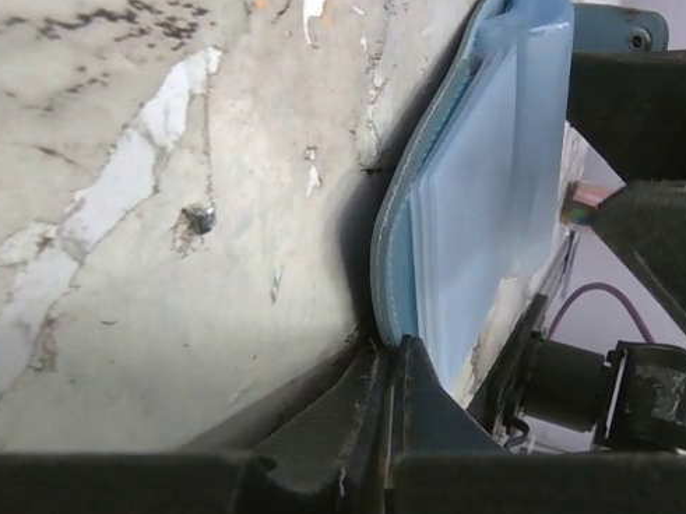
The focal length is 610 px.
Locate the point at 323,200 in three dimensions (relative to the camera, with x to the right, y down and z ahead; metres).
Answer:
(-0.003, -0.010, 0.107)

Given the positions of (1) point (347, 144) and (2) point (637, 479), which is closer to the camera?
(2) point (637, 479)

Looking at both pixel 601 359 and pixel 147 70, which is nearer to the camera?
pixel 147 70

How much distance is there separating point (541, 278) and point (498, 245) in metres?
0.330

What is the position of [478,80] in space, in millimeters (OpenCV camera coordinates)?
(33, -43, 144)

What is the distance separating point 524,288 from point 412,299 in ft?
0.978

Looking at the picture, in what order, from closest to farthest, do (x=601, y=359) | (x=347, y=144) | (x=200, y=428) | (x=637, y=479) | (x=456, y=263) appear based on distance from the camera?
(x=637, y=479), (x=200, y=428), (x=347, y=144), (x=456, y=263), (x=601, y=359)

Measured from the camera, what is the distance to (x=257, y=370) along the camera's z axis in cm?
10.0

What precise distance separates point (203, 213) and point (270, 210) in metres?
0.015

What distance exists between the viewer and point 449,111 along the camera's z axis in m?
0.139

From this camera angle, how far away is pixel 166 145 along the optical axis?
0.230ft

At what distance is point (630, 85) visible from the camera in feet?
0.666

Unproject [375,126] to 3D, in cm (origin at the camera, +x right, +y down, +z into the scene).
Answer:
(0.7, -2.5, 11.9)

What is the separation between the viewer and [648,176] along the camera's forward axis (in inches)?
8.76

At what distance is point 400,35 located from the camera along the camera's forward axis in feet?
0.388

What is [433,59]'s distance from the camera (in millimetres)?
139

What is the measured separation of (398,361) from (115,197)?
7.2cm

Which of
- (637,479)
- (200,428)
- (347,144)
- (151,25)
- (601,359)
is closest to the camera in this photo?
(637,479)

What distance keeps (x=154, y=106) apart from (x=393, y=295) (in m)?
0.072

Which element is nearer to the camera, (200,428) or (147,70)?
(147,70)

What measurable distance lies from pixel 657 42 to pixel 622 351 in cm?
28.0

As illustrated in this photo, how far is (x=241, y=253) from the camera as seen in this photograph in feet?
0.290

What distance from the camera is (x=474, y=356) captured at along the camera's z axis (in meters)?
0.292
